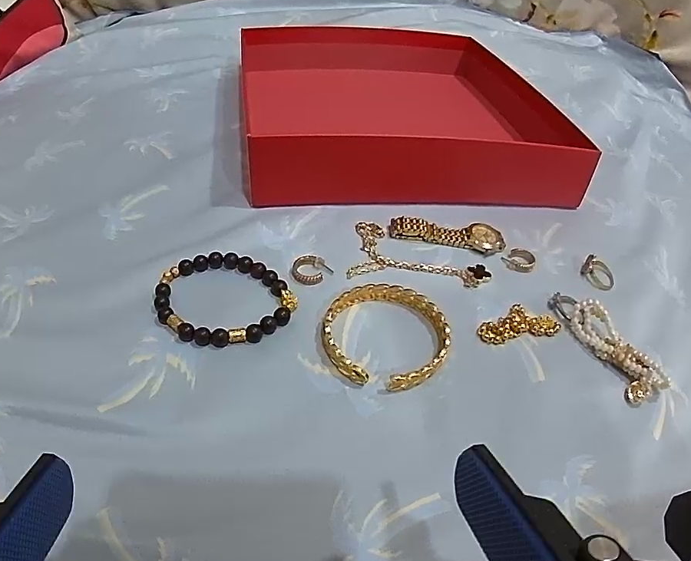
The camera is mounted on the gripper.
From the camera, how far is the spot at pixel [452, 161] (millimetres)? 278
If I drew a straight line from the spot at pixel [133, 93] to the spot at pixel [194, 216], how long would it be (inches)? 8.9
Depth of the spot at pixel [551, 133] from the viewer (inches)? 13.5
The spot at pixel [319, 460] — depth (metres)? 0.175
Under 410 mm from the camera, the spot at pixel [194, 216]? yes
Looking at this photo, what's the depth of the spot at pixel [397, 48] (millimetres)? 448
